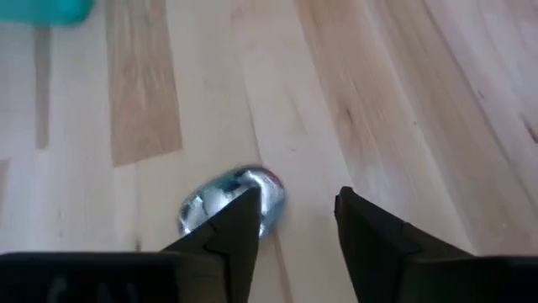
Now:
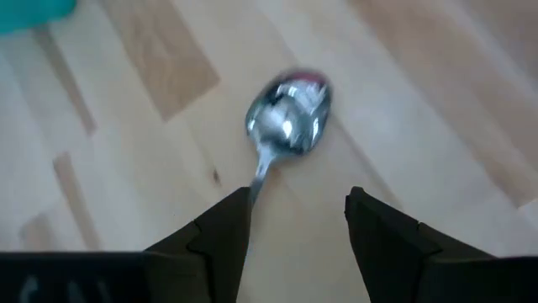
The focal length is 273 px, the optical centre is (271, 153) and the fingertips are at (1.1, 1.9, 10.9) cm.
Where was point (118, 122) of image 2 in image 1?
[71, 149]
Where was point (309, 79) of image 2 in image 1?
[271, 176]
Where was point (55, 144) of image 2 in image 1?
[2, 145]
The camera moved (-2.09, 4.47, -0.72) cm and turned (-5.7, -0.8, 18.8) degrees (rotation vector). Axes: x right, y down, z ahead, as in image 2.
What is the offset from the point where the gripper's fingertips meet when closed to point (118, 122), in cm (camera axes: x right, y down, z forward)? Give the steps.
In image 1: (71, 149)
Lens distortion: small
With the camera's turn undone = (71, 149) rotated by (5.7, 0.8, -18.8) degrees = (83, 186)
Shift in y = 186 - 122 = 64 px
Pixels from centre = 186 - 153 = 33 px
Depth = (focal length * move down - pixels from centre * move ahead) / shift = (273 * 4.47 - 33 * (-0.72)) / 64 = (1220.31 - (-23.76)) / 64 = 1244.07 / 64 = 19.4 cm
Right of the camera = (x - centre x) * depth / focal length = (118 - 271) * 19.4 / 273 = -10.9 cm
Down from the camera = (y - centre y) * depth / focal length = (122 - 153) * 19.4 / 273 = -2.2 cm
Offset = (right, down, depth) - fingertips = (-10.9, -2.2, 19.4) - (1.1, 1.9, 10.9) = (-12.0, -4.1, 8.5) cm
Between the fingers? no
